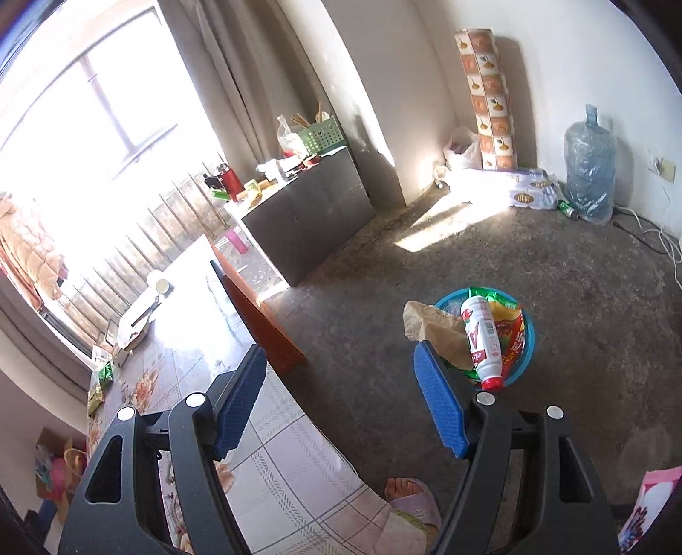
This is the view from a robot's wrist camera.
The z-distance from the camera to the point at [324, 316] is 985 mm.
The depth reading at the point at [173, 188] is 1741 mm.
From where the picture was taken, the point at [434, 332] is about 467 mm away.
